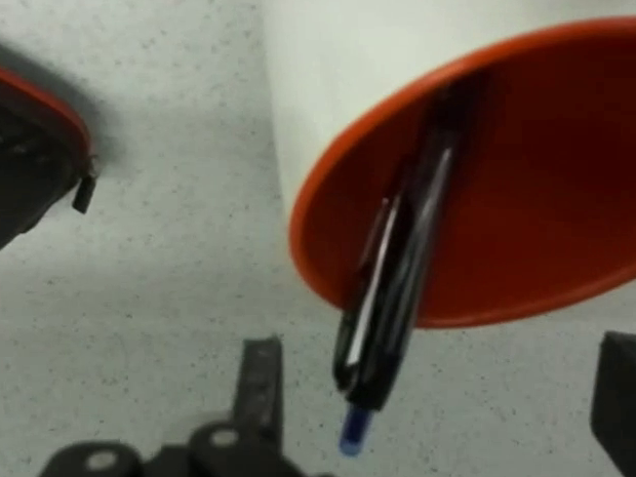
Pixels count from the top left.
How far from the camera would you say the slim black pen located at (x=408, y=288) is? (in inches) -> 6 inches, roughly.
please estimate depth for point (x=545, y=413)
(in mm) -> Its depth is about 361 millimetres.
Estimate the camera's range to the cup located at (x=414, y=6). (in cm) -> The depth is 11 centimetres.
